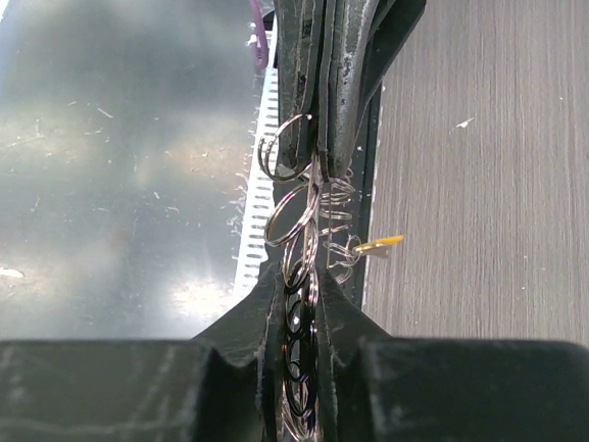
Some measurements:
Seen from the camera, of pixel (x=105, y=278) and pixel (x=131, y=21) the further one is pixel (x=131, y=21).
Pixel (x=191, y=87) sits forty-eight centimetres from the camera.
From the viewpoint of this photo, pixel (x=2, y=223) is forty-five centimetres away.
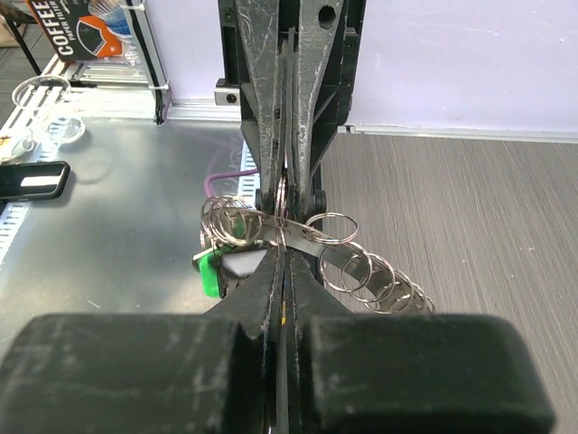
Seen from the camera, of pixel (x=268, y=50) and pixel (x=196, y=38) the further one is pixel (x=196, y=38).
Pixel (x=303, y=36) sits fifteen centimetres from the camera.
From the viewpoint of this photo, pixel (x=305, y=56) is fifteen centimetres away.
